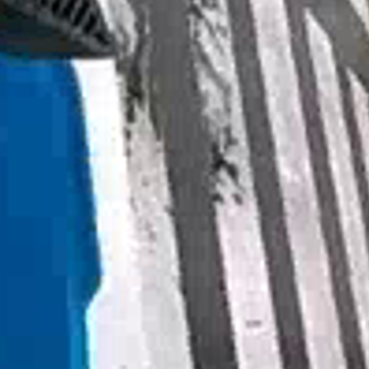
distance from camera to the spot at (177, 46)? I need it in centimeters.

281

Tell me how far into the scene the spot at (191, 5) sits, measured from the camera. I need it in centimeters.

304

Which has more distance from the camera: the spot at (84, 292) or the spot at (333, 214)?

spot at (333, 214)

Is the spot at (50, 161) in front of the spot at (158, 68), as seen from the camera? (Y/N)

Y

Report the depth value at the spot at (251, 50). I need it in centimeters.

346

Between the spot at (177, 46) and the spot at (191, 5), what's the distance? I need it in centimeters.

30

